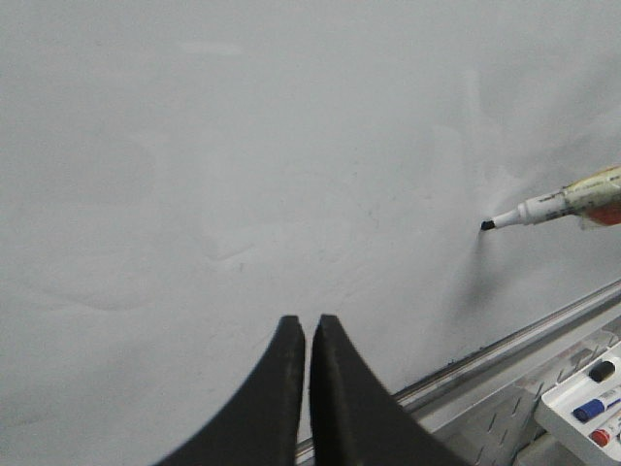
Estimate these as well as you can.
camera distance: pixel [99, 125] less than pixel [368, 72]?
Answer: yes
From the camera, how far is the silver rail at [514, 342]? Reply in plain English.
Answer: I'd estimate 370 millimeters.
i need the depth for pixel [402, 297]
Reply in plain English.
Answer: Estimated at 254 millimeters.
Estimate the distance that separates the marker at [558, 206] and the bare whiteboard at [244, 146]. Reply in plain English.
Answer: I get 184 millimeters.
